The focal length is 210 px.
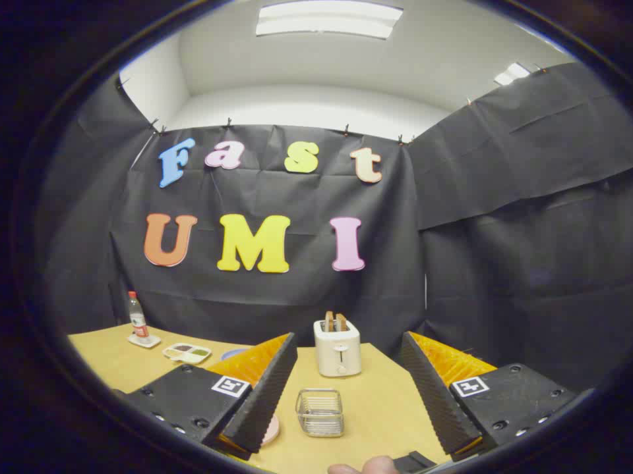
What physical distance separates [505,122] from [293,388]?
1.39m

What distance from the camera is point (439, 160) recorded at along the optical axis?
98.7 centimetres

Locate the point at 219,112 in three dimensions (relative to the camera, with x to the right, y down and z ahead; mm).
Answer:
(-783, -1045, 1179)

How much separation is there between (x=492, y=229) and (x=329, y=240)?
78.5 cm

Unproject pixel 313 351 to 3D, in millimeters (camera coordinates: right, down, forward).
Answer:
(-34, 522, 732)

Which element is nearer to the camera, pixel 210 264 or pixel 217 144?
pixel 210 264

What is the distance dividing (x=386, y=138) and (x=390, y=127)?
169mm

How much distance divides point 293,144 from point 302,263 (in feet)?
2.68

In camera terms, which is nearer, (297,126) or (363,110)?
(297,126)

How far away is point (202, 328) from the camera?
856mm

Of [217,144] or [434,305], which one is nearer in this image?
[434,305]

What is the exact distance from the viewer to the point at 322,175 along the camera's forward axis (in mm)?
1179

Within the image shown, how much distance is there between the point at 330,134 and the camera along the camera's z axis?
1.26 m

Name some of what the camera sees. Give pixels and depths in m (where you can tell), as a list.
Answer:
- wire cutlery holder [319,412]
- tan table [384,421]
- pink plate [271,430]
- toaster [338,347]: 0.502 m

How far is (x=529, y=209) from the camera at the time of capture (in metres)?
0.48

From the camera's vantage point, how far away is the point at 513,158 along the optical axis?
51.0 centimetres

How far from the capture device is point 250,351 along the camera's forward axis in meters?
0.11

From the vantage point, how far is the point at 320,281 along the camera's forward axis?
1020 millimetres
